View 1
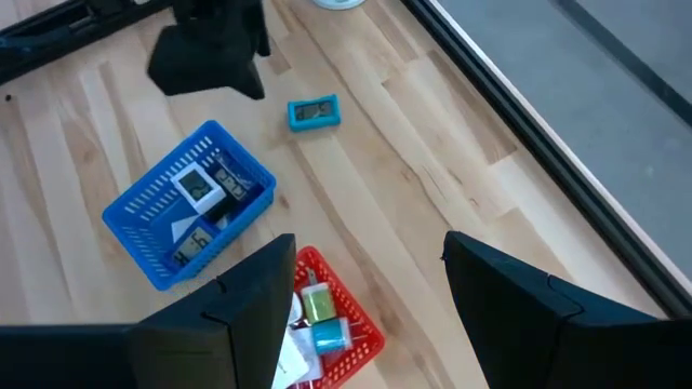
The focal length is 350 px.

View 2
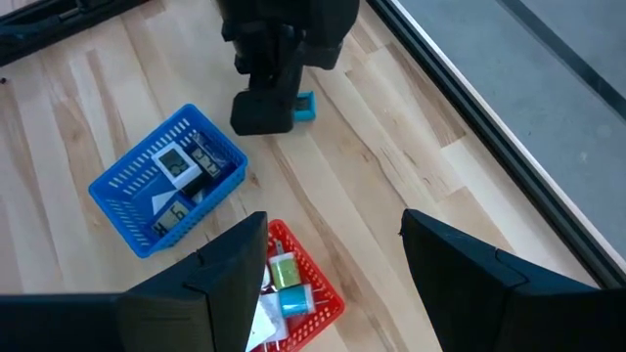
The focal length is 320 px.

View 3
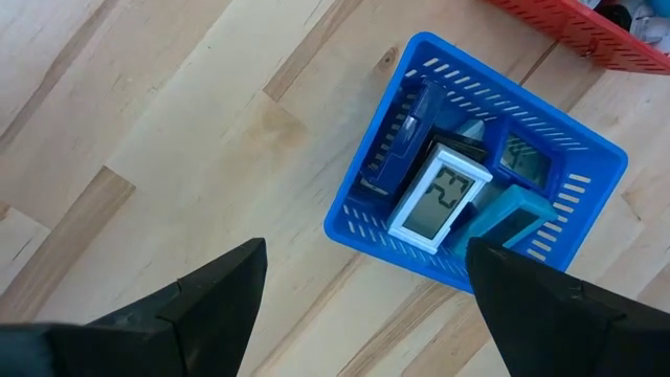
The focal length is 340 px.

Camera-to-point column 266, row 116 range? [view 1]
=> Roughly 45.1 centimetres.
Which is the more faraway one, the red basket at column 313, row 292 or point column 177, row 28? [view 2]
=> Point column 177, row 28.
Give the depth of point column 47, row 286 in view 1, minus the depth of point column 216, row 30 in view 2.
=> -9.6 centimetres.
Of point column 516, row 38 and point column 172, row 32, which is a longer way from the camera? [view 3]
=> Point column 516, row 38.
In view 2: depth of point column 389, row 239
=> Roughly 37.7 centimetres.
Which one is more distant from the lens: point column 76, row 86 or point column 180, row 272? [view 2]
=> Point column 76, row 86.
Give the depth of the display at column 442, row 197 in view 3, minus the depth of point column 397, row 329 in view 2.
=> -14.2 centimetres.
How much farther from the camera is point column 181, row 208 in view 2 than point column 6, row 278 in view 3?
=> 15.7 centimetres.
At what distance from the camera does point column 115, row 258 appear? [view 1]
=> Roughly 40.3 centimetres.
